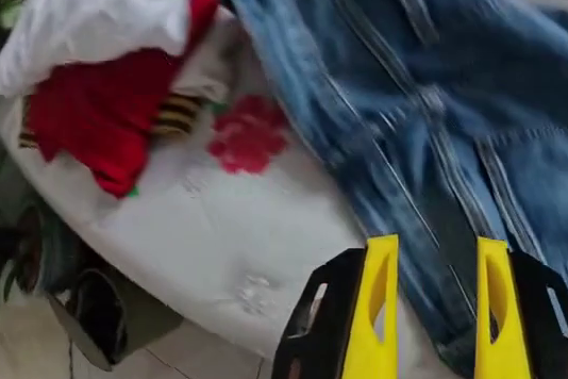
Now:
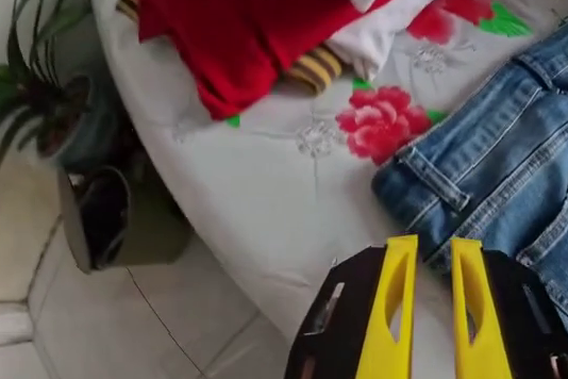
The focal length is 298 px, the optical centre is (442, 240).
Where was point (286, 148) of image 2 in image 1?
[177, 193]
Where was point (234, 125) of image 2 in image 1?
[135, 194]
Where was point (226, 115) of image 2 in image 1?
[125, 191]
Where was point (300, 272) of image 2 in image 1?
[223, 290]
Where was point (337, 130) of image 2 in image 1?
[210, 158]
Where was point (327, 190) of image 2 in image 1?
[218, 214]
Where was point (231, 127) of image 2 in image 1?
[134, 197]
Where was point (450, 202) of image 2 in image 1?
moved
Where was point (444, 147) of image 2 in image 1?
moved
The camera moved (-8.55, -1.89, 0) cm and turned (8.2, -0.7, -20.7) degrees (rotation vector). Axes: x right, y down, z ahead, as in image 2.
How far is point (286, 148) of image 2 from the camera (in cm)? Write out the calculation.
Match in image 1: (177, 193)
Lens distortion: too large to triangulate
Depth ~ 21.9 cm
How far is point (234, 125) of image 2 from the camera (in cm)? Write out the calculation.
Match in image 1: (135, 194)
Lens distortion: too large to triangulate
Depth ~ 20.8 cm
